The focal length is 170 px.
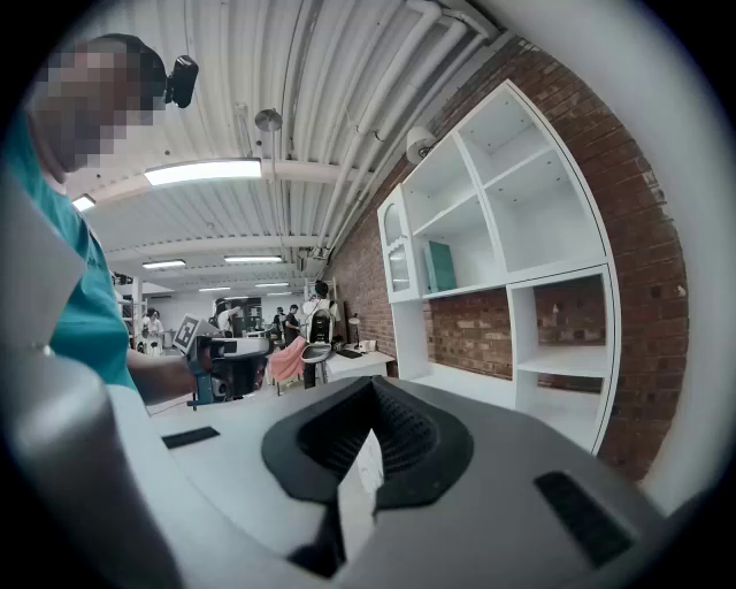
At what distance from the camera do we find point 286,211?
2556 mm

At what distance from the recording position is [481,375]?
0.744 m

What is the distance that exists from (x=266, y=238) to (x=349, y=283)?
2.036 metres

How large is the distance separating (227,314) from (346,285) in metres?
2.274

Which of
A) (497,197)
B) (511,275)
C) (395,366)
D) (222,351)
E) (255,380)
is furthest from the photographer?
(395,366)

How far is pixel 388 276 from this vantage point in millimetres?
1080

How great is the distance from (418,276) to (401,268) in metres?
0.150

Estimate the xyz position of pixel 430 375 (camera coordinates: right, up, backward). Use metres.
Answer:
(0.403, -0.554, -1.067)

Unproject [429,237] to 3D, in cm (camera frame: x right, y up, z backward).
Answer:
(31.5, 29.4, -87.8)

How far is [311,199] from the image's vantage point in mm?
2397

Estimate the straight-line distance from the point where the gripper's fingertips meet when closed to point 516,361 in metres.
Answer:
0.558

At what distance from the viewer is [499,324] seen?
73.3 centimetres

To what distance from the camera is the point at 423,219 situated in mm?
908

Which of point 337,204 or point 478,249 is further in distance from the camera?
point 337,204

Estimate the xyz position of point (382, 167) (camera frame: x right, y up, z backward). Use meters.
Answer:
(0.116, 1.207, -1.466)

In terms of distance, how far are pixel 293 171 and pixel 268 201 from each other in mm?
976

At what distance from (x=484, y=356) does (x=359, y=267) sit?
201.5 cm

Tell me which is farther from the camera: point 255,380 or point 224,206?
point 224,206

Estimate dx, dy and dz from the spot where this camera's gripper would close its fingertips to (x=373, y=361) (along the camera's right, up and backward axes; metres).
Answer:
(0.036, -0.639, -1.568)

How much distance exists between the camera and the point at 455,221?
71.2cm

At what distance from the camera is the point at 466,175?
74.0cm

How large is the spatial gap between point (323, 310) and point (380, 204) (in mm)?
1400

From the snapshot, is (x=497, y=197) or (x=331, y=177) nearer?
(x=497, y=197)

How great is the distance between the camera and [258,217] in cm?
258.3

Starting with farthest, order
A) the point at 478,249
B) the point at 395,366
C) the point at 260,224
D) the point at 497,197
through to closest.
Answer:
the point at 260,224
the point at 395,366
the point at 478,249
the point at 497,197

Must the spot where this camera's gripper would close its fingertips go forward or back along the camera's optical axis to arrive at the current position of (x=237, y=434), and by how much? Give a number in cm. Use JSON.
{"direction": "back", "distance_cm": 6.9}

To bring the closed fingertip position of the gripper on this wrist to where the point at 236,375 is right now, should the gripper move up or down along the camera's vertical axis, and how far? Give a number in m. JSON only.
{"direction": "down", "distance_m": 0.081}
